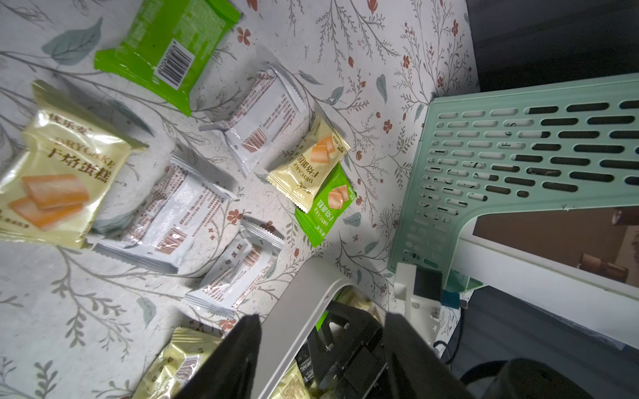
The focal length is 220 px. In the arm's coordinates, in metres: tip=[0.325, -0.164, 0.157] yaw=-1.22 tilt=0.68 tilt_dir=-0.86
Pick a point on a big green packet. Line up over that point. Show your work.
Big green packet: pixel (165, 51)
Where the gripper would land: (225, 226)
Error right in the image ≈ -0.029 m
Error up in the image ≈ 0.124 m
Image right, in the arm's axes = (cos(yaw), sin(yaw)) = (cos(-1.22), sin(-1.22)) = (0.344, -0.939)
Image up, in the arm's axes = (-sin(yaw), cos(yaw)) = (0.939, 0.344)
Move = error right * image right + error up * image up = -0.029 * (0.344, -0.939) + 0.124 * (0.939, 0.344) = (0.106, 0.070) m
New position = tip + move = (0.325, -0.164) + (0.106, 0.070) = (0.431, -0.094) m
Distance to move = sqrt(0.106^2 + 0.070^2) = 0.127 m
Lined up to begin with (within 0.02 m)? 0.127 >= 0.02, so no
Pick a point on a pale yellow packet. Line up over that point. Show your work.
Pale yellow packet: pixel (58, 165)
Where the gripper would land: (225, 226)
Error right in the image ≈ -0.089 m
Error up in the image ≈ 0.059 m
Image right, in the arm's axes = (cos(yaw), sin(yaw)) = (cos(-1.22), sin(-1.22)) = (0.344, -0.939)
Image up, in the arm's axes = (-sin(yaw), cos(yaw)) = (0.939, 0.344)
Move = error right * image right + error up * image up = -0.089 * (0.344, -0.939) + 0.059 * (0.939, 0.344) = (0.025, 0.104) m
New position = tip + move = (0.325, -0.164) + (0.025, 0.104) = (0.350, -0.060) m
Distance to move = sqrt(0.025^2 + 0.104^2) = 0.107 m
Lined up to begin with (within 0.02 m)? 0.107 >= 0.02, so no
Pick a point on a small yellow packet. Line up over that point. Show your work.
Small yellow packet: pixel (308, 162)
Where the gripper would land: (225, 226)
Error right in the image ≈ 0.077 m
Error up in the image ≈ 0.052 m
Image right, in the arm's axes = (cos(yaw), sin(yaw)) = (cos(-1.22), sin(-1.22)) = (0.344, -0.939)
Image up, in the arm's axes = (-sin(yaw), cos(yaw)) = (0.939, 0.344)
Move = error right * image right + error up * image up = 0.077 * (0.344, -0.939) + 0.052 * (0.939, 0.344) = (0.075, -0.054) m
New position = tip + move = (0.325, -0.164) + (0.075, -0.054) = (0.400, -0.218) m
Distance to move = sqrt(0.075^2 + (-0.054)^2) = 0.092 m
Lined up to begin with (within 0.02 m)? 0.092 >= 0.02, so no
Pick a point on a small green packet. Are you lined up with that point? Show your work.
Small green packet: pixel (328, 207)
Where the gripper would land: (225, 226)
Error right in the image ≈ 0.105 m
Error up in the image ≈ 0.002 m
Image right, in the arm's axes = (cos(yaw), sin(yaw)) = (cos(-1.22), sin(-1.22)) = (0.344, -0.939)
Image up, in the arm's axes = (-sin(yaw), cos(yaw)) = (0.939, 0.344)
Move = error right * image right + error up * image up = 0.105 * (0.344, -0.939) + 0.002 * (0.939, 0.344) = (0.038, -0.098) m
New position = tip + move = (0.325, -0.164) + (0.038, -0.098) = (0.363, -0.262) m
Distance to move = sqrt(0.038^2 + (-0.098)^2) = 0.105 m
Lined up (within 0.02 m)? 0.105 >= 0.02, so no
